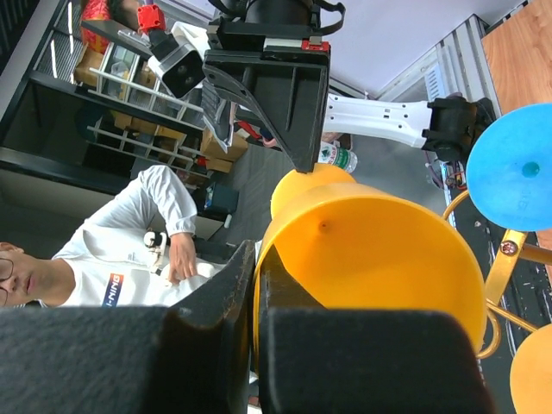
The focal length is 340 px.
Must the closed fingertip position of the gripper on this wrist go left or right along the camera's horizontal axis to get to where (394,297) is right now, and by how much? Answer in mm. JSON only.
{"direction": "right", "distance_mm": 65}

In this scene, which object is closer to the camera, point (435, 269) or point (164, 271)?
point (435, 269)

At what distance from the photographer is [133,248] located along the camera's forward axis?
38.95 inches

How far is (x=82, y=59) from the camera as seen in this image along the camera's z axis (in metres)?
3.919

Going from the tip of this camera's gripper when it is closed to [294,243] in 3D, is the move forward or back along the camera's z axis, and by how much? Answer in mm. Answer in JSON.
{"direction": "forward", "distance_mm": 25}

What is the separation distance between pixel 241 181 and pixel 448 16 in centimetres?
360.9

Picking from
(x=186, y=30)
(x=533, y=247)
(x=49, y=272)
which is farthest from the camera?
(x=49, y=272)

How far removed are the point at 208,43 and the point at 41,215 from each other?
443.0 cm

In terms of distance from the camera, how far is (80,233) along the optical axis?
3.265 ft

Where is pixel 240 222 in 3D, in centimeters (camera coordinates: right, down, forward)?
(-38.7, 21.2, 391.5)

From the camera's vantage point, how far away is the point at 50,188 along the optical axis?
361.5 centimetres

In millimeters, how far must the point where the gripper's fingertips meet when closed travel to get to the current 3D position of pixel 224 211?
4036

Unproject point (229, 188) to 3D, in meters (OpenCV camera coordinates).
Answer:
(-0.548, -0.204, 4.226)

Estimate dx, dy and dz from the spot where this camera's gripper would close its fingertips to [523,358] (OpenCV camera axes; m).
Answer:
(0.142, 0.064, 0.032)

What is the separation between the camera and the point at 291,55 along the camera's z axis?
9.85 inches

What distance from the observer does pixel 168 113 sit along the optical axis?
4.204 m

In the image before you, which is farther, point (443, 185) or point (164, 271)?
point (164, 271)

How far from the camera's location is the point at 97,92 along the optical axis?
4040mm

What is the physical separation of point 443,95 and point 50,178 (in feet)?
12.889

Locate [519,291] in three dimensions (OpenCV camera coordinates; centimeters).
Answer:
(36.3, 12.9, 48.9)

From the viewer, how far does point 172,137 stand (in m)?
4.385

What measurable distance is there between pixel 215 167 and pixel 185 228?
3629 mm

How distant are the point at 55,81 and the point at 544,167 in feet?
15.888

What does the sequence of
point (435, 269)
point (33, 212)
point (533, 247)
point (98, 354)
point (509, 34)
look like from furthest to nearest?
1. point (33, 212)
2. point (509, 34)
3. point (533, 247)
4. point (435, 269)
5. point (98, 354)

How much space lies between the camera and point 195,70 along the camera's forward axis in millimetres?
304

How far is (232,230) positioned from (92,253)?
3103mm

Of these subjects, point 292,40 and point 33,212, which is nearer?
point 292,40
